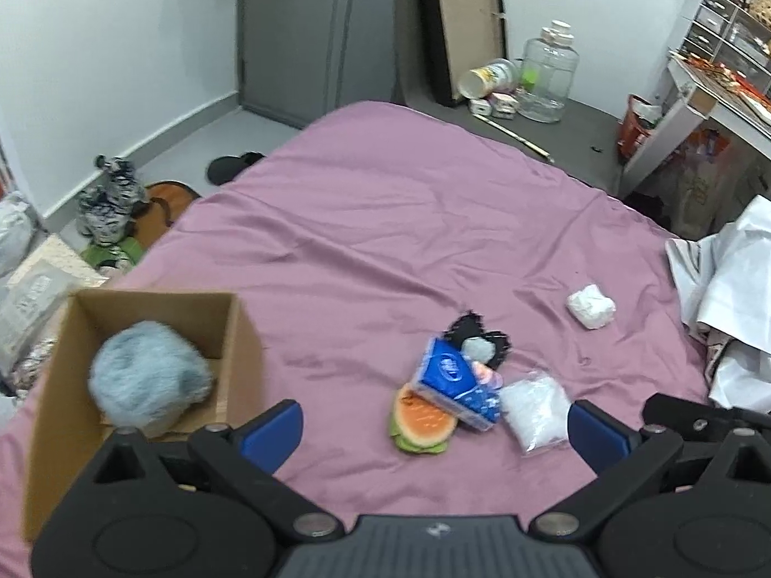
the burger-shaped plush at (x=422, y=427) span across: 51 millimetres.
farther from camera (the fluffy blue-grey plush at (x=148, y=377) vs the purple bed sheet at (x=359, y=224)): The purple bed sheet.
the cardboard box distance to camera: 253 millimetres.
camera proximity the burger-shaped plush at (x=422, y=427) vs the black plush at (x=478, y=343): The burger-shaped plush.
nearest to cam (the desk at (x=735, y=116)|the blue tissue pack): The blue tissue pack.
